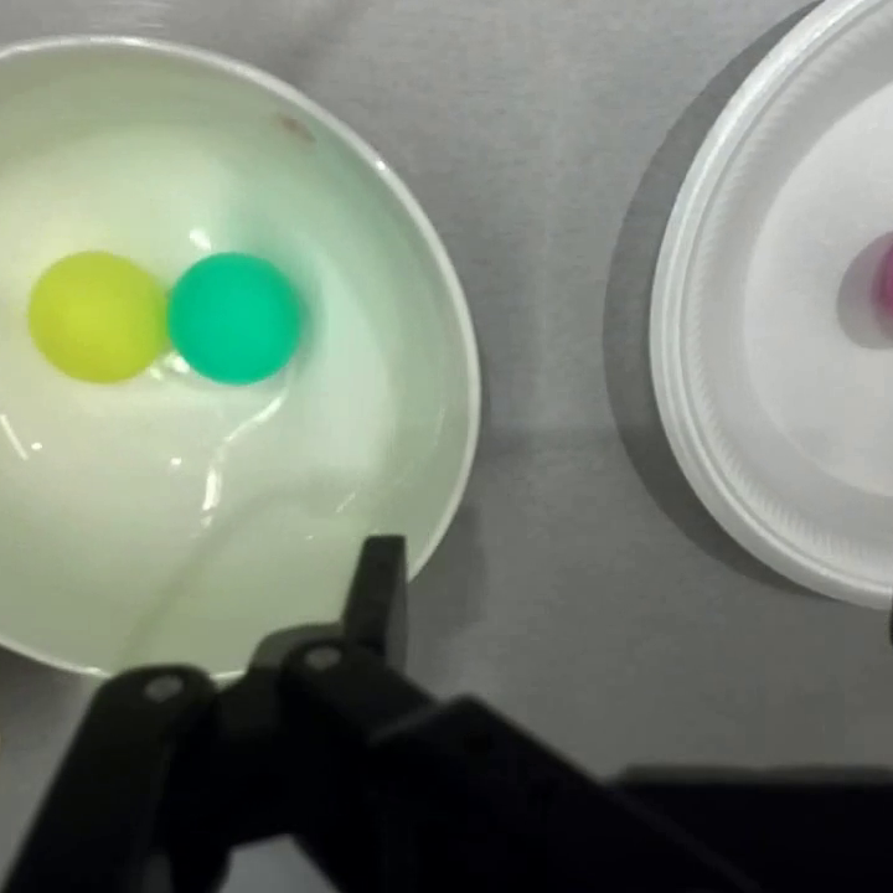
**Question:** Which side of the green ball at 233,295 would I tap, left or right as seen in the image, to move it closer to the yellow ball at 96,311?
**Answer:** right

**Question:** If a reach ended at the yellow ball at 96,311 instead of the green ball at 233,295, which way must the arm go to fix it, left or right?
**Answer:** right

